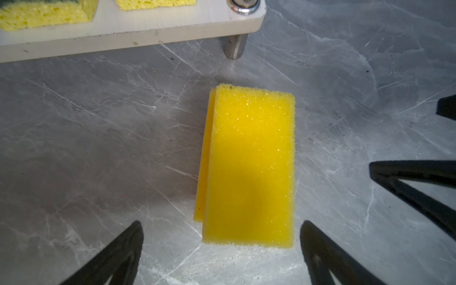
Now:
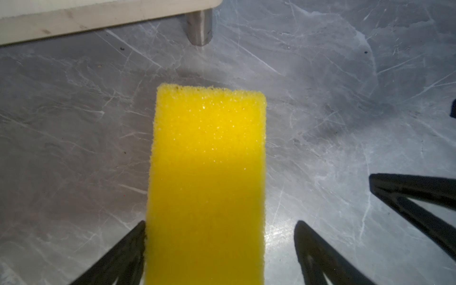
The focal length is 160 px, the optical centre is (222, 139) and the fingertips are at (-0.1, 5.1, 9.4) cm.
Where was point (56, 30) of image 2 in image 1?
[142, 43]
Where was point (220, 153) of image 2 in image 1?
[261, 136]
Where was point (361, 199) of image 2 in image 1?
[365, 192]
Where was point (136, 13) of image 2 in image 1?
[200, 33]
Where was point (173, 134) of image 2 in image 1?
[228, 119]
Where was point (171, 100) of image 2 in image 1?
[227, 95]
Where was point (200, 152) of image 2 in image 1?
[247, 134]
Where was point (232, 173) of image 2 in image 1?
[270, 151]
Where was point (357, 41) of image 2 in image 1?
[360, 62]
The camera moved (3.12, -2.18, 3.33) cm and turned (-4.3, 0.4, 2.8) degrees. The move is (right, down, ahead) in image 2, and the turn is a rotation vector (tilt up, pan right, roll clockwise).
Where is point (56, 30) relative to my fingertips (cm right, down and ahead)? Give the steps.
Match in image 1: (142, 43)
Lens distortion: small
Without the rotation = (142, 43) rotated by (4.3, -0.4, -2.8) degrees = (131, 30)
Shift in x = 131 - 56 = 75 px
Pixels from centre = 131 - 222 = -91 px
Depth = (focal length × move right - pixels from centre × move ahead) / shift = (160 × 3.12 - (-91) × 3.33) / 75 = (499.2 - (-303.03)) / 75 = 802.23 / 75 = 10.7 cm
Right of the camera ≈ -11.1 cm
Down from the camera ≈ -6.8 cm
Offset = (right, down, depth) - fingertips = (-11.1, -6.8, 10.7) - (-0.1, 5.1, 9.4) = (-11.0, -11.9, 1.3) cm
Would the fingertips close on that exact spot? no
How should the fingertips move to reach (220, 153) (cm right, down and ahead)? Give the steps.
Match in image 1: (261, 136)
Lens distortion: small
Without the rotation = (261, 136) rotated by (4.3, -0.4, -2.8) degrees = (260, 122)
Shift in x = 260 - 220 = 40 px
Pixels from centre = 260 - 222 = 38 px
Depth = (focal length × move right - pixels from centre × move ahead) / shift = (160 × 3.12 - 38 × 3.33) / 40 = (499.2 - 126.54) / 40 = 372.66 / 40 = 9.3 cm
Right of the camera = (x - centre x) × depth / focal length = (220 - 222) × 9.3 / 160 = -0.1 cm
Down from the camera = (y - centre y) × depth / focal length = (153 - 139) × 9.3 / 160 = 0.8 cm
Offset = (right, down, depth) - fingertips = (-0.1, 0.8, 9.3) - (-0.1, 5.1, 9.4) = (0.0, -4.3, -0.1) cm
Would the fingertips close on that exact spot? no
